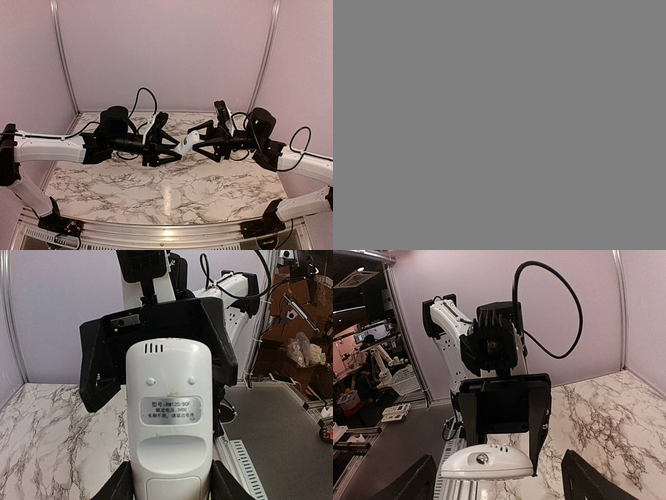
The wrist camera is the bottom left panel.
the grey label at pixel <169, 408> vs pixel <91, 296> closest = the grey label at pixel <169, 408>
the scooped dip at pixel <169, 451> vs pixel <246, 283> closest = the scooped dip at pixel <169, 451>
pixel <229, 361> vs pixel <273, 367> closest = pixel <229, 361>
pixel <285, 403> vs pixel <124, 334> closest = pixel <124, 334>
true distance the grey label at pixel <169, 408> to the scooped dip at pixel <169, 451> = 0.8 inches
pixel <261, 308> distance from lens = 22.7 inches
